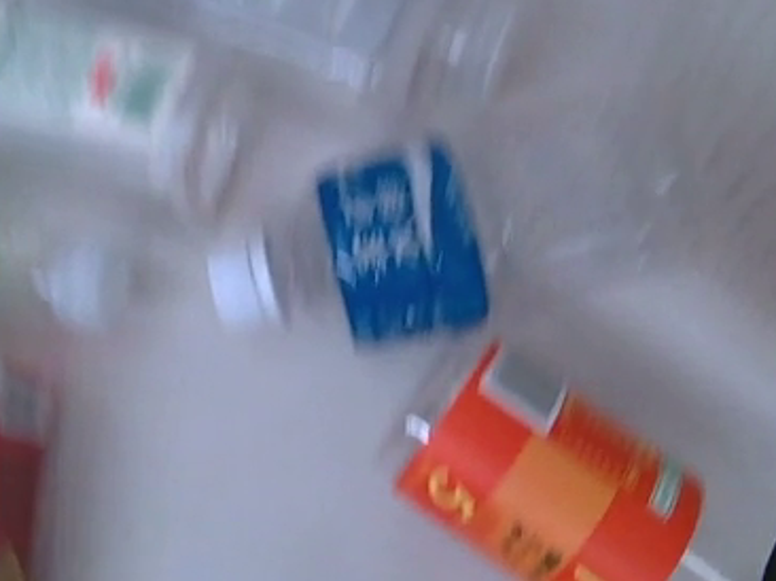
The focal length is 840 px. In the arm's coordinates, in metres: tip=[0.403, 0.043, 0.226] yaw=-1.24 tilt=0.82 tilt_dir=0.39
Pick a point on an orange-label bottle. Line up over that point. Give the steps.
Orange-label bottle: pixel (554, 493)
Spot straight below the gripper: (392, 551)
Gap right in the image ≈ 0.047 m
Gap up in the image ≈ 0.016 m
Image right, in the arm's axes = (cos(yaw), sin(yaw)) = (cos(-1.24), sin(-1.24)) = (0.325, -0.946)
Image up, in the arm's axes = (-sin(yaw), cos(yaw)) = (0.946, 0.325)
Move = gap right · image right + gap up · image up = 0.047 · (0.325, -0.946) + 0.016 · (0.946, 0.325) = (0.030, -0.039) m
Goal = tip + move = (0.403, 0.043) + (0.030, -0.039) = (0.433, 0.004) m
Length of the move = √(0.030² + (-0.039)²) = 0.049 m
Lined up already (within 0.02 m)? 0.049 ≥ 0.02, so no
